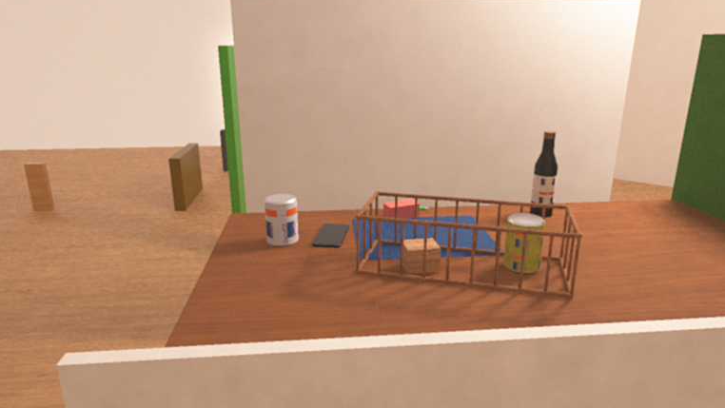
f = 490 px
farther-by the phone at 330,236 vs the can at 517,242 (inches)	7.9
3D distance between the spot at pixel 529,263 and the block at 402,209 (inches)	16.3
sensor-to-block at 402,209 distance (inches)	52.5
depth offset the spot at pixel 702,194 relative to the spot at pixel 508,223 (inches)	14.8
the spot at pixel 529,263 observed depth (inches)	39.6
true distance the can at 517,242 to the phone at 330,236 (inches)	17.2
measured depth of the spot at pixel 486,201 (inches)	42.3
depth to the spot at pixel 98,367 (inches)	19.3
